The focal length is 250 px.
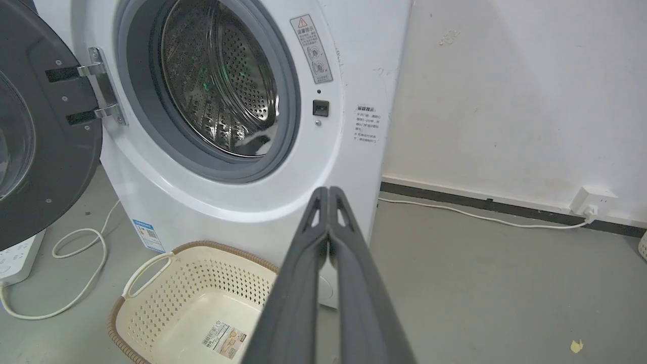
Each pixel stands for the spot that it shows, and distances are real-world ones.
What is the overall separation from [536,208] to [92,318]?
1324 millimetres

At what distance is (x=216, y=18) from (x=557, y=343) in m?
0.951

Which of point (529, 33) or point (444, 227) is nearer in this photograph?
point (529, 33)

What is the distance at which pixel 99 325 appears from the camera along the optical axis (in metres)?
0.544

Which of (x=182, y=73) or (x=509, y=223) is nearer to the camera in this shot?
(x=182, y=73)

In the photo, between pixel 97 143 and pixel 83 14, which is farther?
pixel 97 143

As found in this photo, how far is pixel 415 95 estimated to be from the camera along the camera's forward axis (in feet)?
2.571

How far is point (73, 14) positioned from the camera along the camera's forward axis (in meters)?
0.370

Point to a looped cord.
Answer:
(104,242)

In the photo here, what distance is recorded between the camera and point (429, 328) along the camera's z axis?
0.555 m

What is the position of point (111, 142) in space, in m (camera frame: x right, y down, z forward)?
(-0.434, -0.076, 0.496)

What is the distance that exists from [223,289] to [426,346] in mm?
485

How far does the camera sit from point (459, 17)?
0.660 meters

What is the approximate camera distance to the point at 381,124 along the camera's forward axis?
310 millimetres

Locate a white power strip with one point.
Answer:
(17, 258)

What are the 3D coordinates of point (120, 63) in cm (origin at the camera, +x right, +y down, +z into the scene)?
(-34.3, -19.7, 40.6)

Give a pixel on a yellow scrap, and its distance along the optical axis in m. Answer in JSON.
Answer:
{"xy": [574, 346], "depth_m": 0.512}

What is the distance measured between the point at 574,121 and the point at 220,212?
0.991 m

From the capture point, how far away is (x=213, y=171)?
1.564 feet

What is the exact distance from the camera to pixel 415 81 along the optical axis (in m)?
0.765

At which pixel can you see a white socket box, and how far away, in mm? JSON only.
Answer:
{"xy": [591, 194], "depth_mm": 735}
